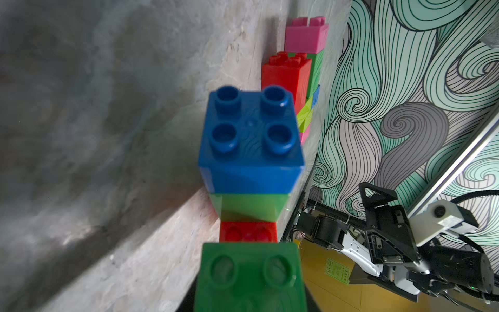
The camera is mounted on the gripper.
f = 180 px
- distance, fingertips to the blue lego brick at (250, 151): 0.066 m
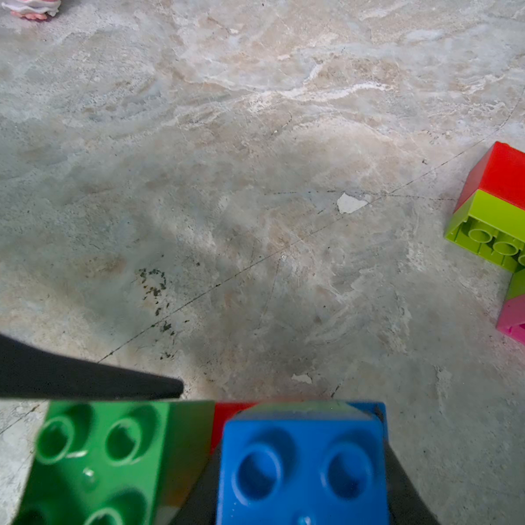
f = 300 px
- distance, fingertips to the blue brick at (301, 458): 0.041 m
